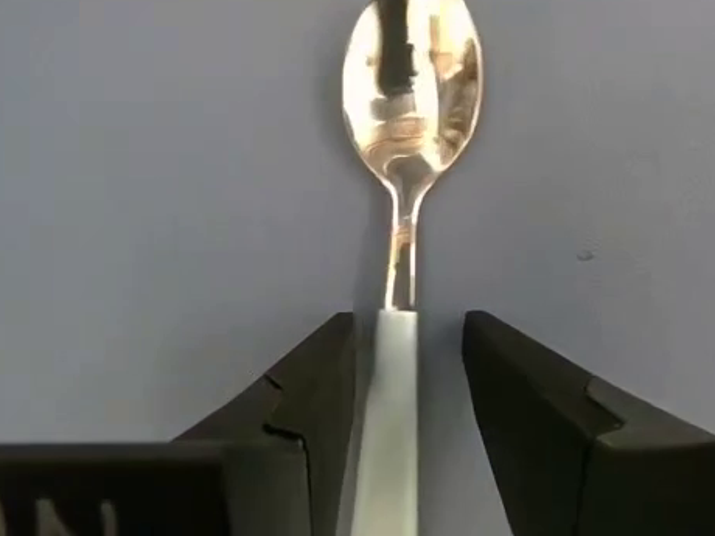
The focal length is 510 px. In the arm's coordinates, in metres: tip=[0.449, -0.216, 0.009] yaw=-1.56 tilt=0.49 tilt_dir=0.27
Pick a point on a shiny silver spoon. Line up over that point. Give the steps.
Shiny silver spoon: at (409, 87)
Spot straight below the gripper: (424, 342)
Offset right in the picture ≈ -0.002 m
Offset up in the picture ≈ 0.054 m
Picture right, in the arm's axes = (cos(yaw), sin(yaw)) = (cos(-1.56), sin(-1.56)) = (0.011, -1.000)
Picture up, in the arm's axes = (-sin(yaw), cos(yaw)) = (1.000, 0.011)
Move = offset right × picture right + offset up × picture up = -0.002 × (0.011, -1.000) + 0.054 × (1.000, 0.011) = (0.054, 0.003) m
Target = tip + move = (0.449, -0.216) + (0.054, 0.003) = (0.503, -0.213) m
Distance to move = √(0.054² + 0.003²) = 0.054 m
Lined up to begin with (within 0.02 m)? 0.054 ≥ 0.02, so no
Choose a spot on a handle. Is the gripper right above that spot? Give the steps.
Handle: at (398, 379)
Spot straight below the gripper: (424, 342)
Offset right in the picture ≈ -0.006 m
Offset up in the picture ≈ -0.008 m
Picture right, in the arm's axes = (cos(yaw), sin(yaw)) = (cos(-1.56), sin(-1.56)) = (0.011, -1.000)
Picture up, in the arm's axes = (-sin(yaw), cos(yaw)) = (1.000, 0.011)
Move = offset right × picture right + offset up × picture up = -0.006 × (0.011, -1.000) + (-0.008) × (1.000, 0.011) = (-0.008, 0.006) m
Target = tip + move = (0.449, -0.216) + (-0.008, 0.006) = (0.441, -0.210) m
Distance to move = √((-0.008)² + 0.006²) = 0.010 m
Lined up (within 0.02 m)? 0.010 < 0.02, so yes
